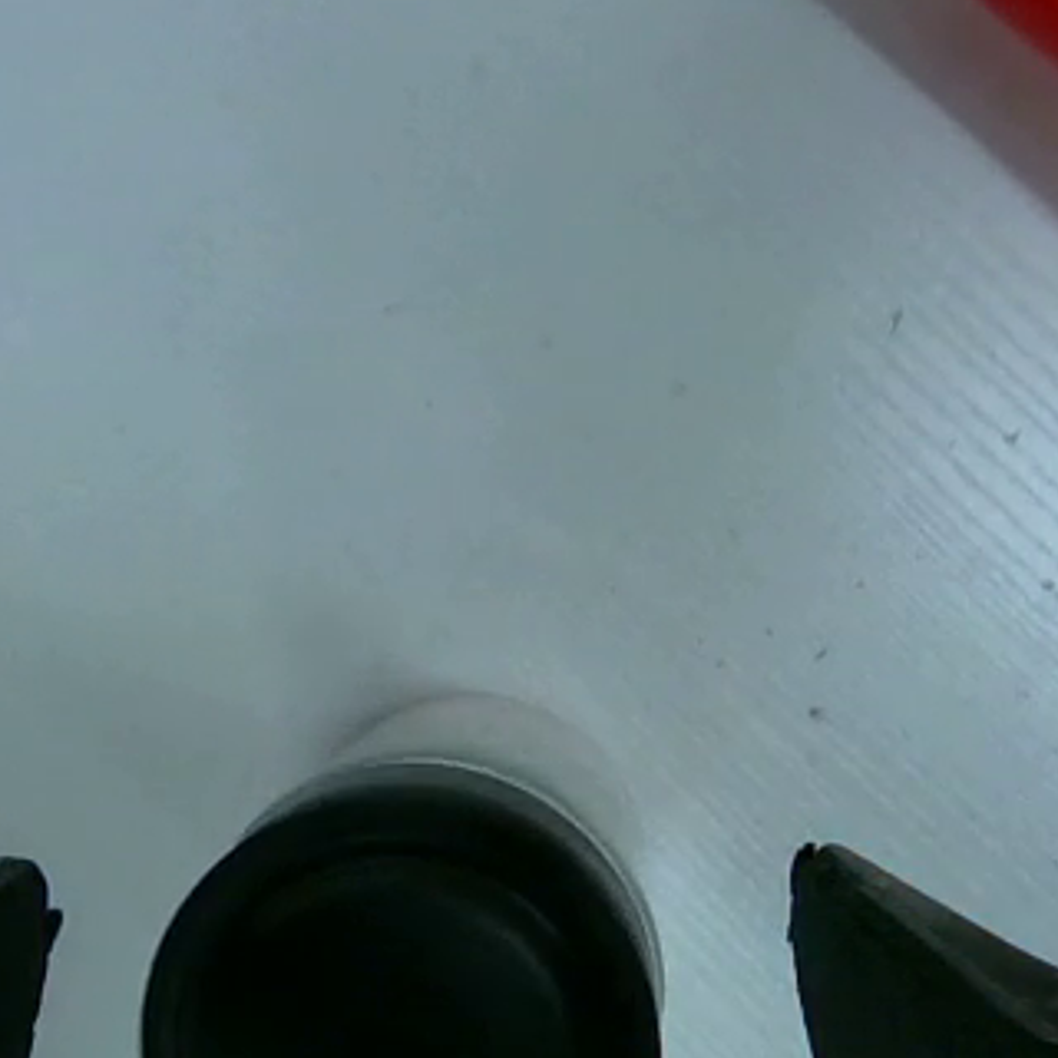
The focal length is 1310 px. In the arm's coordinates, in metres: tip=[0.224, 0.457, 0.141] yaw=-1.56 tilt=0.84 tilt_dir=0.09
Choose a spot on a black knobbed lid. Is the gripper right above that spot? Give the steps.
Black knobbed lid: pixel (401, 1033)
Going straight down, the gripper lands at: (416, 879)
Offset right in the picture ~ -0.001 m
Offset up in the picture ~ -0.015 m
Picture right, in the arm's axes = (cos(yaw), sin(yaw)) = (cos(-1.56), sin(-1.56)) = (0.011, -1.000)
Picture up, in the arm's axes = (-sin(yaw), cos(yaw)) = (1.000, 0.011)
Move = offset right * picture right + offset up * picture up = -0.001 * (0.011, -1.000) + (-0.015) * (1.000, 0.011) = (-0.015, 0.001) m
Target = tip + move = (0.224, 0.457) + (-0.015, 0.001) = (0.209, 0.458) m
Length of the move = sqrt((-0.015)**2 + 0.001**2) = 0.015 m
Lined up (within 0.02 m)? 0.015 < 0.02, so yes
